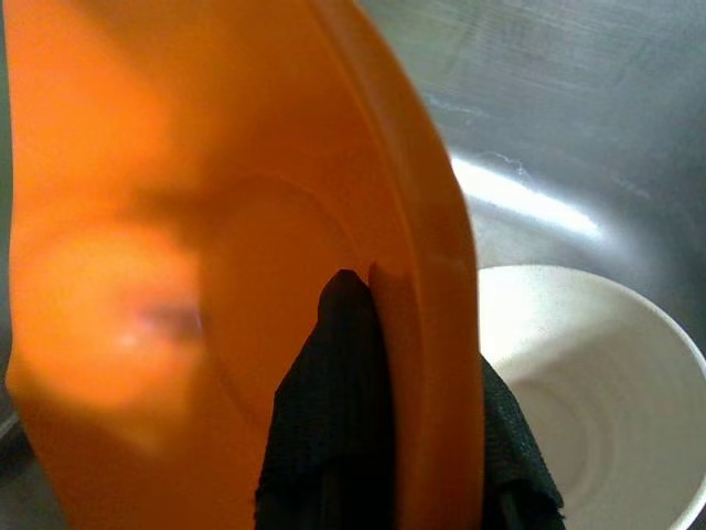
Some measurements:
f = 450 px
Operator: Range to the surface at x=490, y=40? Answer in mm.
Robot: About 262 millimetres.
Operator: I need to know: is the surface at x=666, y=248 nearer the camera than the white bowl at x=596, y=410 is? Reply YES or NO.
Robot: NO.
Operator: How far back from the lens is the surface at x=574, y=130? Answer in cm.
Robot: About 28.5 centimetres.
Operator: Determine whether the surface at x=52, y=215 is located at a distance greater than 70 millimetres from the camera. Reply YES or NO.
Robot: YES.
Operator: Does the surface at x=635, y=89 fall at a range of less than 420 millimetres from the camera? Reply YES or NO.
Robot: YES.
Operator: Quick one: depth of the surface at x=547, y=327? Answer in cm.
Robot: About 22.4 centimetres.
